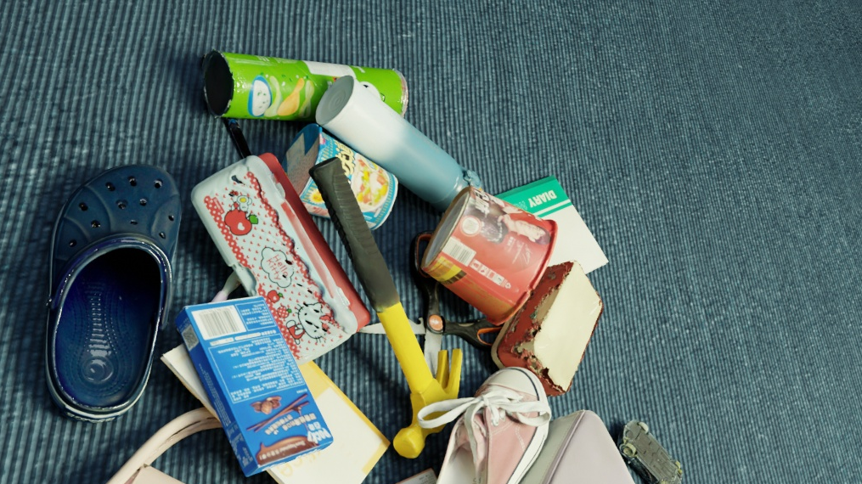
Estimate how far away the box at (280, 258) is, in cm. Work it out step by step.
Edge pixels: (226, 168), (334, 348)
True size across the line of sight ≈ 20.8 cm
Apparent size = √((334 - 226)² + (348 - 168)²) = 210 px
Focal length ≈ 780 px
Depth = focal length × true size / apparent size = 780 × 20.8 / 210 = 77.3 cm
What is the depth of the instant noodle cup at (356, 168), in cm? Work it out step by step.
Edge pixels: (286, 150), (387, 218)
True size across the line of sight ≈ 13.4 cm
Apparent size = √((387 - 286)² + (218 - 150)²) = 122 px
Depth = focal length × true size / apparent size = 780 × 13.4 / 122 = 85.7 cm
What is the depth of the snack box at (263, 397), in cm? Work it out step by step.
Edge pixels: (217, 302), (291, 460)
True size across the line of sight ≈ 15.5 cm
Apparent size = √((291 - 217)² + (460 - 302)²) = 174 px
Depth = focal length × true size / apparent size = 780 × 15.5 / 174 = 69.5 cm
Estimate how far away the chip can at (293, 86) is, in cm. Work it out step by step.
Edge pixels: (203, 80), (408, 102)
True size across the line of sight ≈ 23.7 cm
Apparent size = √((408 - 203)² + (102 - 80)²) = 206 px
Depth = focal length × true size / apparent size = 780 × 23.7 / 206 = 89.7 cm
